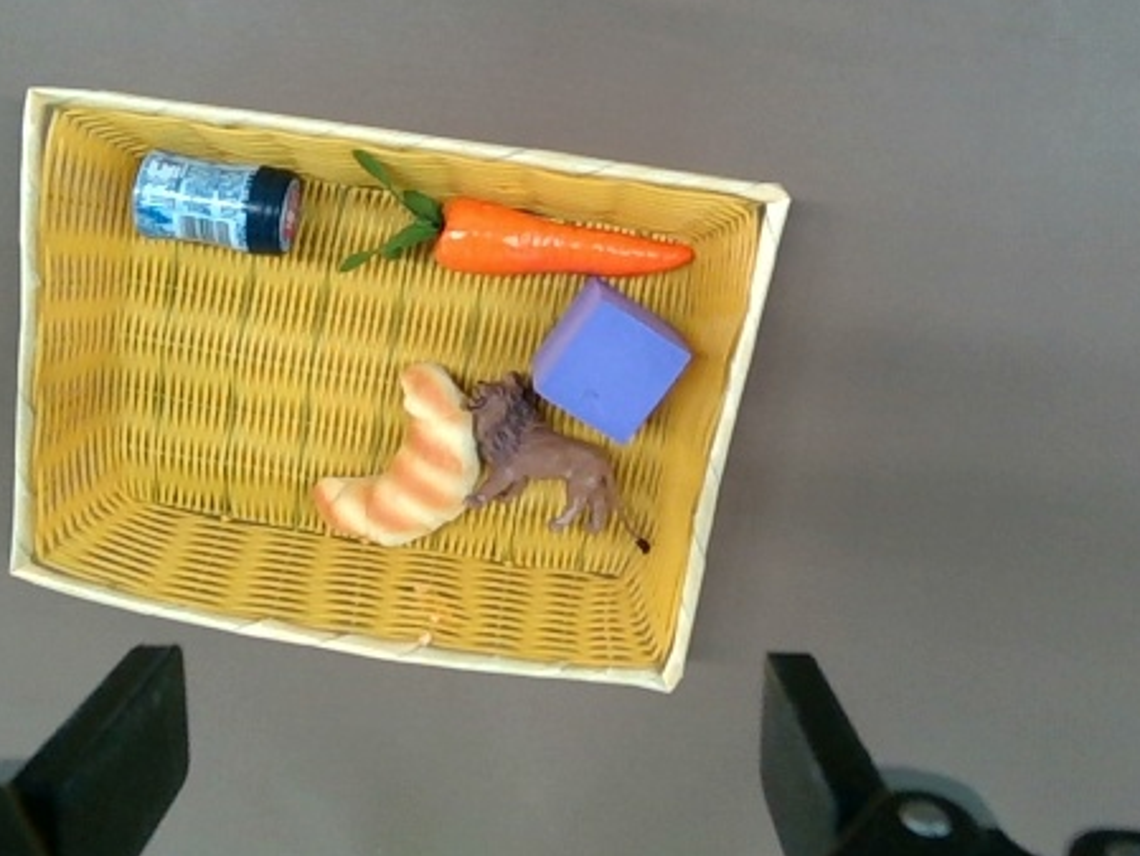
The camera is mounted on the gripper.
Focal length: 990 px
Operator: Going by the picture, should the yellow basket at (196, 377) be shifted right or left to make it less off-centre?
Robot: Right
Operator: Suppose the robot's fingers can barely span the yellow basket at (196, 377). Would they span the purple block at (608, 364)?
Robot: Yes
